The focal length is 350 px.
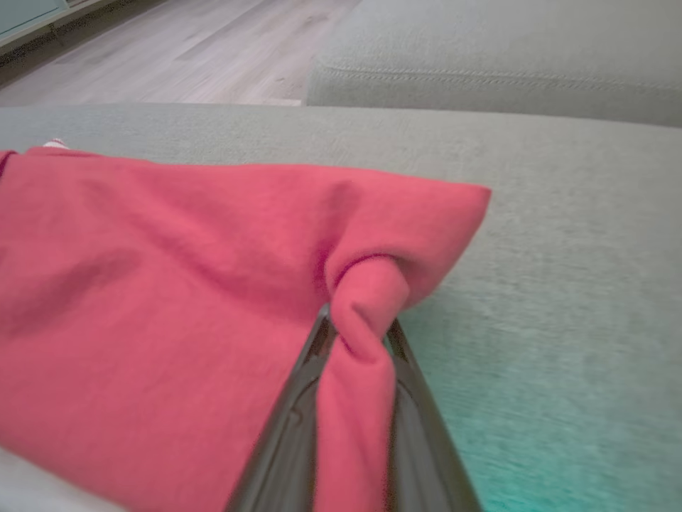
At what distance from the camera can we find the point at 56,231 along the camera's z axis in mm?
149

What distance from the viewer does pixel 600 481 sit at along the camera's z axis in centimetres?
8.1

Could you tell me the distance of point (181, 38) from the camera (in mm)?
1742

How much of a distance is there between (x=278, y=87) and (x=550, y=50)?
102.7cm

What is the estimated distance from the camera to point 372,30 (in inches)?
17.12

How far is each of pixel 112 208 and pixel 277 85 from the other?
1.22m

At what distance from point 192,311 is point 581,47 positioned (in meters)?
0.44

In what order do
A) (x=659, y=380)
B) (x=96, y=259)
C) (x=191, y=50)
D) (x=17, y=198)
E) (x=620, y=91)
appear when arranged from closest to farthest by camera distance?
1. (x=659, y=380)
2. (x=96, y=259)
3. (x=17, y=198)
4. (x=620, y=91)
5. (x=191, y=50)

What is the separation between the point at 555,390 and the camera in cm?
9.7

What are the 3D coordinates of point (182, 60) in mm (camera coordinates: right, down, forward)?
(-666, -820, 1535)

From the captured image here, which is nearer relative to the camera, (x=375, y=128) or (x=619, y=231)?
(x=619, y=231)

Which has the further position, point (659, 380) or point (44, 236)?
point (44, 236)

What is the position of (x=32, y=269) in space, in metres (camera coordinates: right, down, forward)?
(-0.119, 0.005, 0.135)

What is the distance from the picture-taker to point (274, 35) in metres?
1.60

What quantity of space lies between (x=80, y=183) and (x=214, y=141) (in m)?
0.09

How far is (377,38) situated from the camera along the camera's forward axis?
1.388ft

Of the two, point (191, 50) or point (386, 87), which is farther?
point (191, 50)

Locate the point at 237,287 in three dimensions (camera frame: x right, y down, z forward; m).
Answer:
(-0.037, 0.011, 0.125)

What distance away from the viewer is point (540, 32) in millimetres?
371

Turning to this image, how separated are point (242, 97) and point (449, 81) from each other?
97.9 centimetres

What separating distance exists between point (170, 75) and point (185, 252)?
5.252 feet

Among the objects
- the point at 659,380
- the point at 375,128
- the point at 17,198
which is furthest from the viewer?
the point at 375,128

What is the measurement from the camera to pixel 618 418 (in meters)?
0.09
